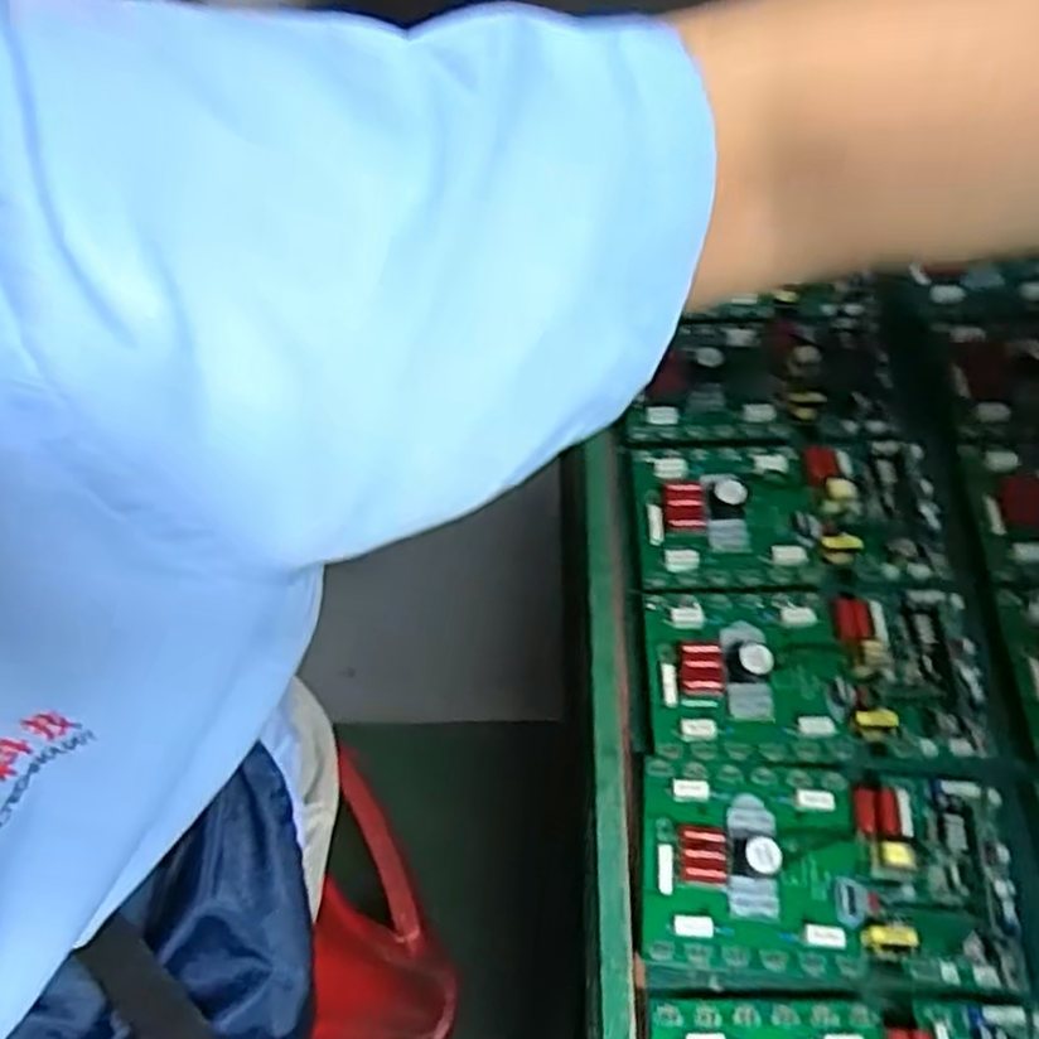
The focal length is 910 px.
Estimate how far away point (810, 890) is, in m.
0.564
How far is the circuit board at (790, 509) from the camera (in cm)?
71.0
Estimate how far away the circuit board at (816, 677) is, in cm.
64.1
